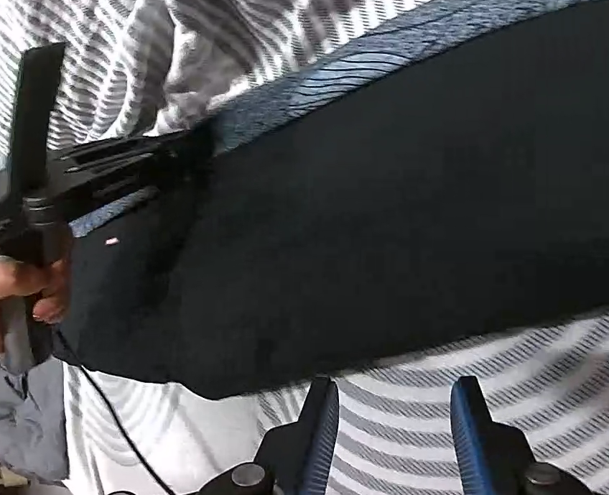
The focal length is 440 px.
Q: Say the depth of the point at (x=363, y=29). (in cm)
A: I'd say 26.5 cm.
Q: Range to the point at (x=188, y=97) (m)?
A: Roughly 0.345 m from the viewpoint.
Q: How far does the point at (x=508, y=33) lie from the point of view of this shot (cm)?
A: 19.1 cm or so.
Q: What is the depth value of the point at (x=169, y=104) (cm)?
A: About 35.4 cm from the camera.
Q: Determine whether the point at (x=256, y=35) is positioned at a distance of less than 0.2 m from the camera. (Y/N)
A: N
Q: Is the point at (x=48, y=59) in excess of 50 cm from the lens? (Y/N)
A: N
